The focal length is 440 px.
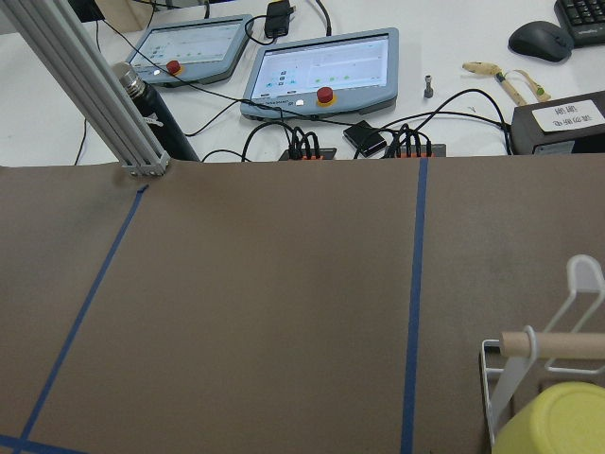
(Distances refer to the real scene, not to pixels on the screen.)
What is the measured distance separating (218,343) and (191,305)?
6.4 cm

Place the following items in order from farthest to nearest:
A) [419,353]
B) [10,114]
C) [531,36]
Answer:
[10,114] → [531,36] → [419,353]

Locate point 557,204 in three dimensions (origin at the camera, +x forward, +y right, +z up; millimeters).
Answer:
(479, 278, 23)

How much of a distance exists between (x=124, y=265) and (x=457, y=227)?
0.417 m

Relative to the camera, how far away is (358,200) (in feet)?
1.789

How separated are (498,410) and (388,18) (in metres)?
0.844

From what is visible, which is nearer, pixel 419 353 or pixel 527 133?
pixel 419 353

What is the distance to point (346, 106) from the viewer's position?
2.506 feet

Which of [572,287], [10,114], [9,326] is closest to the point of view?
[572,287]

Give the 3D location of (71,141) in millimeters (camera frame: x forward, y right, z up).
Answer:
(953, -507, 184)

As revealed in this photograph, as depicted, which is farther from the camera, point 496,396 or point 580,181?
point 580,181

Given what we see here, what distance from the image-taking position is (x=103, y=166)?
0.696 m

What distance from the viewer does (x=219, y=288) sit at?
51.6 centimetres

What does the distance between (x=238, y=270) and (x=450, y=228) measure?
0.823 feet

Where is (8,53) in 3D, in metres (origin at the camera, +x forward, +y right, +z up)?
(1.305, -0.885, 0.517)

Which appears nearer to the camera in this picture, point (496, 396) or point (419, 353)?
point (496, 396)

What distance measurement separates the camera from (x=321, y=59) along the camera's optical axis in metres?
0.866

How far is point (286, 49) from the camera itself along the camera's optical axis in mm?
913

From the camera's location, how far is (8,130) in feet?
3.419

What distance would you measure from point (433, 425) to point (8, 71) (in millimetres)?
1412

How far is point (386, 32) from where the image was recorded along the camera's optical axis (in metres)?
0.857

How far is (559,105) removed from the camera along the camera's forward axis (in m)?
0.607

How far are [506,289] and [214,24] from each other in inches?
36.34
